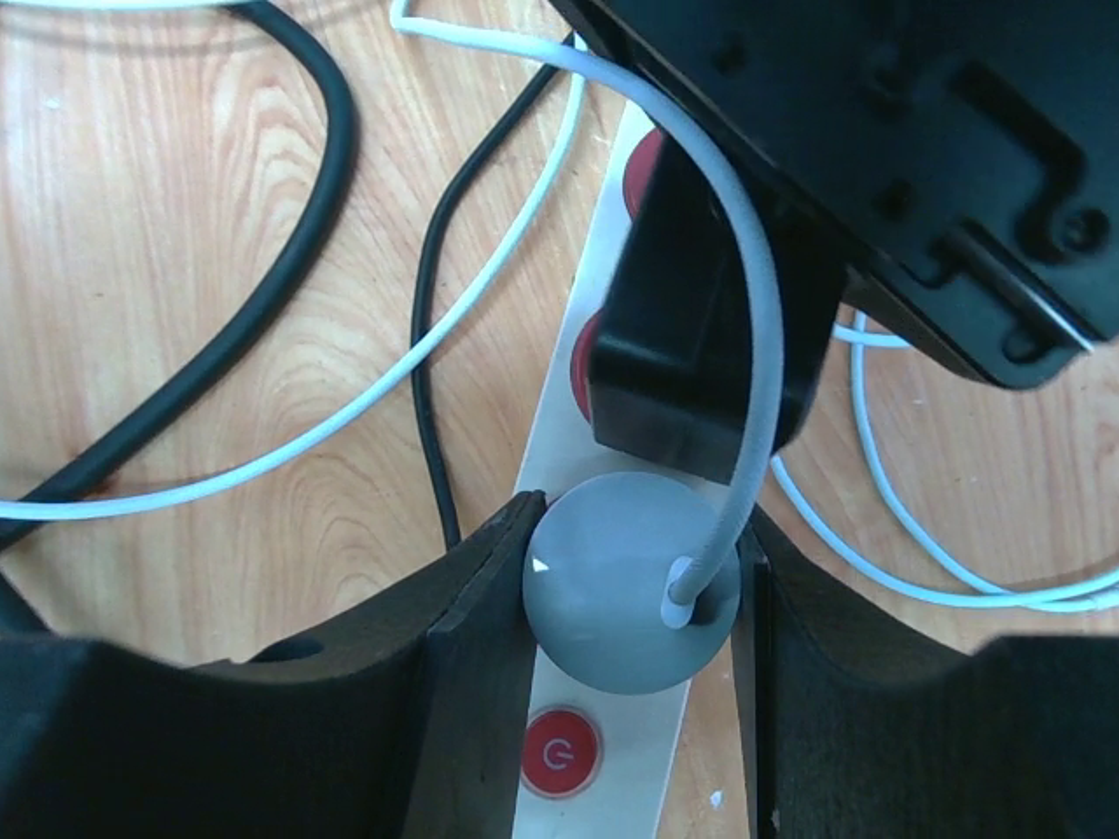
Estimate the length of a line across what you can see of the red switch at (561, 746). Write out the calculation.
Real size ≈ 1.7 cm
Opposite edges: (559, 795), (564, 708)
Size in pixels = √((564 - 559)² + (795 - 708)²) = 87 px
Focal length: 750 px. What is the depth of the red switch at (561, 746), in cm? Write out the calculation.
Distance from the camera = focal length × real size / size in pixels = 750 × 1.7 / 87 = 14.7 cm
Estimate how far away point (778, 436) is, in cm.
10.0
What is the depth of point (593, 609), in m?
0.12
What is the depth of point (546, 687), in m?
0.15
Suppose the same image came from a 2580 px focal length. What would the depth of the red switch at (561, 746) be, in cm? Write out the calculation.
Distance from the camera = focal length × real size / size in pixels = 2580 × 1.7 / 87 = 50.4 cm
